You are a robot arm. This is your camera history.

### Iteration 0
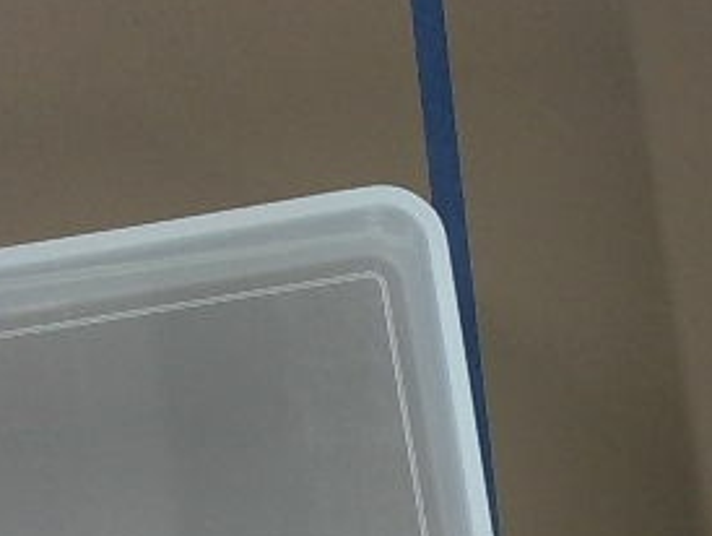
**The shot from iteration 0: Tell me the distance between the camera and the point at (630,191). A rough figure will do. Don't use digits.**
thirty-seven centimetres

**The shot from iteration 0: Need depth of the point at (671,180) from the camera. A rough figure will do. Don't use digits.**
thirty-seven centimetres


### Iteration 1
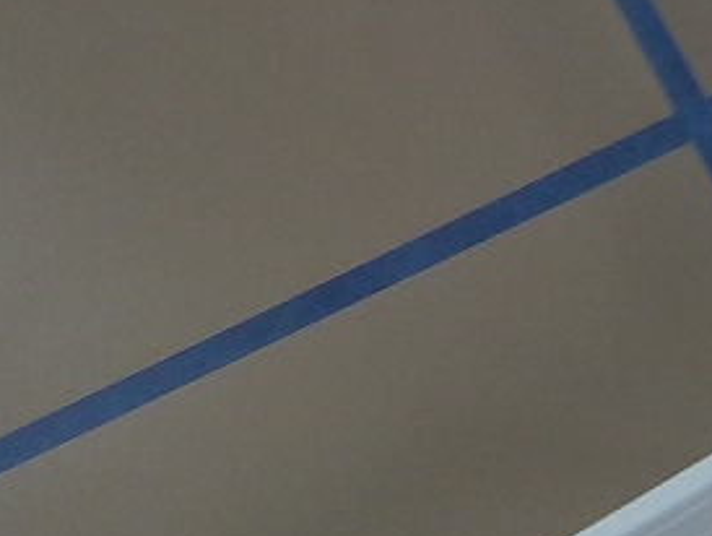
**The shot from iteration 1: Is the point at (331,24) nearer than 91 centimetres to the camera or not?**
yes


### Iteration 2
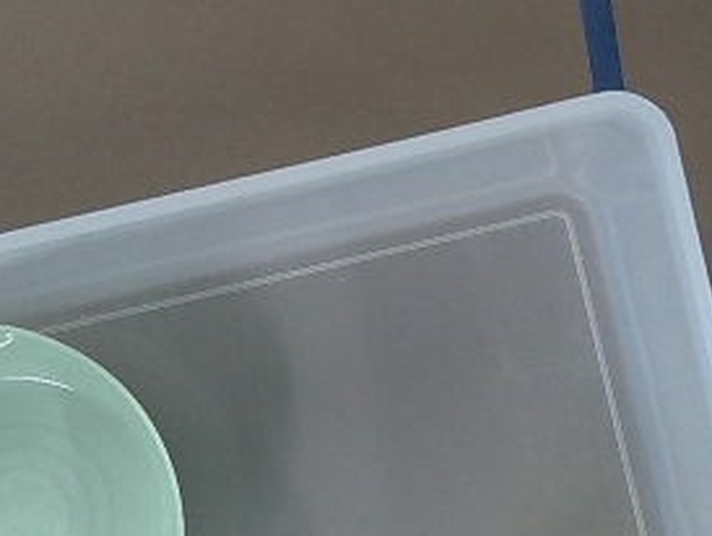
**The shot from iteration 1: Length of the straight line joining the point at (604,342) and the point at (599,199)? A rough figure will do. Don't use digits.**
four centimetres

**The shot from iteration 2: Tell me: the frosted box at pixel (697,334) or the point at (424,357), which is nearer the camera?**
the frosted box at pixel (697,334)

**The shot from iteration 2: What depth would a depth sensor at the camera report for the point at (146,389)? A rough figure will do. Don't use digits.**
thirty-eight centimetres

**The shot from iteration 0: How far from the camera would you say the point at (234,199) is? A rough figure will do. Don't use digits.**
thirty-seven centimetres

